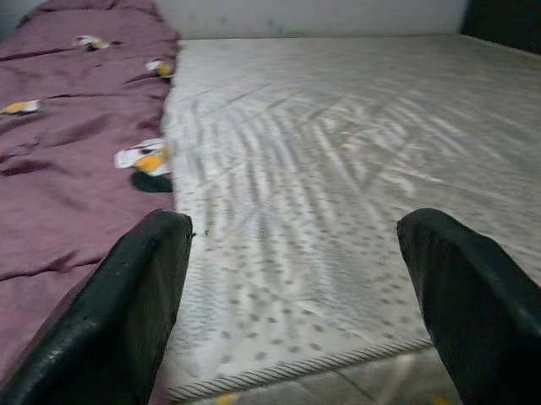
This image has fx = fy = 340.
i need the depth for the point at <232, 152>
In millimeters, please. 556 millimeters.
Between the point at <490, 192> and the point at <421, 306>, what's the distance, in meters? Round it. 0.46 meters.
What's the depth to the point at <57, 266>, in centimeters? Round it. 30 centimeters.
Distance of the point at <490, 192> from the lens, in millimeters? 469 millimeters.
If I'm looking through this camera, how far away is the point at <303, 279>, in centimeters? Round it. 34 centimeters.
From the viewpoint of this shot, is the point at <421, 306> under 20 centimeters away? Yes.
